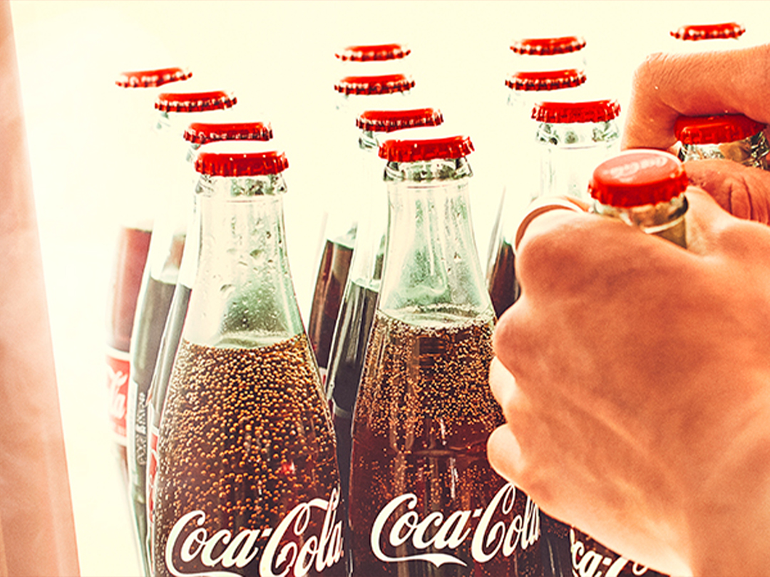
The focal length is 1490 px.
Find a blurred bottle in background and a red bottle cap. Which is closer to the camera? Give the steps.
Blurred bottle in background: pixel (132, 236), depth ≈ 64.0 cm
Red bottle cap: pixel (239, 159), depth ≈ 49.3 cm
Compare the depths: 49.3 < 64.0
Answer: red bottle cap
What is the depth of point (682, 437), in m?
0.41
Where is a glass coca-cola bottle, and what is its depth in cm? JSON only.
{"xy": [165, 270], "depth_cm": 61.2}
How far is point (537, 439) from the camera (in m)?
0.45
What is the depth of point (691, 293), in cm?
41.1
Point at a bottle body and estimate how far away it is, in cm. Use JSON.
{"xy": [347, 202], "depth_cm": 62.5}
